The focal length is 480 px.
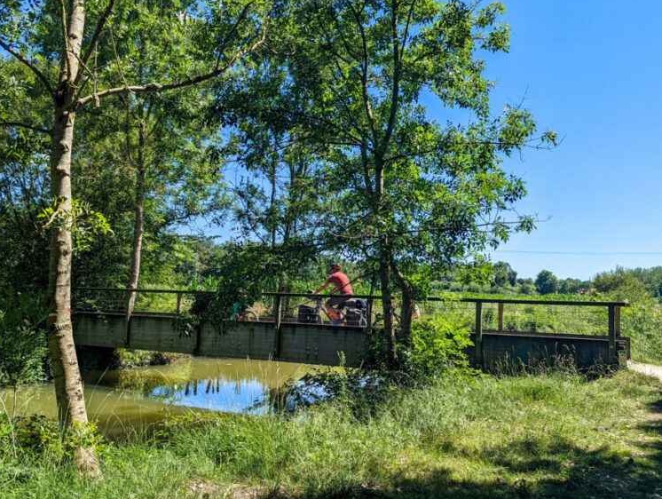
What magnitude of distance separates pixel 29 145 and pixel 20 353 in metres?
2.67

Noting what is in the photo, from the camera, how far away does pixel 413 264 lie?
8503mm

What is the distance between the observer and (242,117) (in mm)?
8608

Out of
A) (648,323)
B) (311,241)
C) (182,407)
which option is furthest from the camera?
(648,323)

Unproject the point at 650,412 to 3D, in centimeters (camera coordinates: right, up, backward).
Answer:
(470, -239, -739)

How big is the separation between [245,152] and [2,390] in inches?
218

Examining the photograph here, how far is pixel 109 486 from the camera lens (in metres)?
4.22

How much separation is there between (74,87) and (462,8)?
23.4 ft

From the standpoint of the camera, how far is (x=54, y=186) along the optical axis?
5032mm

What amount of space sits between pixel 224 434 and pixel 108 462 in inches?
52.6

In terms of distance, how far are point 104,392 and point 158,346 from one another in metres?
2.26

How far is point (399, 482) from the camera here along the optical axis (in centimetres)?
463

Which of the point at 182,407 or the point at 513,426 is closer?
the point at 513,426

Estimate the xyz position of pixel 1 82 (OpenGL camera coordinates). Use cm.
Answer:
(-389, 197, -538)

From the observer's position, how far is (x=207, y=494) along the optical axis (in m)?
4.33

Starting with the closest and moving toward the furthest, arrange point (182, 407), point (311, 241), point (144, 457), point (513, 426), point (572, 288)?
1. point (144, 457)
2. point (513, 426)
3. point (311, 241)
4. point (182, 407)
5. point (572, 288)

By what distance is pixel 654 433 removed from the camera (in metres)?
6.34

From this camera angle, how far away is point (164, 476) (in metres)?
4.55

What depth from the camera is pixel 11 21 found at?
5022mm

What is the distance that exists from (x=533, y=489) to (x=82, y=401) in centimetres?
453

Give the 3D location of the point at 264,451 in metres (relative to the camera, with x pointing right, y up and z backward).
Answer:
(-0.72, -2.17, -5.16)

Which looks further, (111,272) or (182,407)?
(111,272)

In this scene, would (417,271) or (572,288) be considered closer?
(417,271)
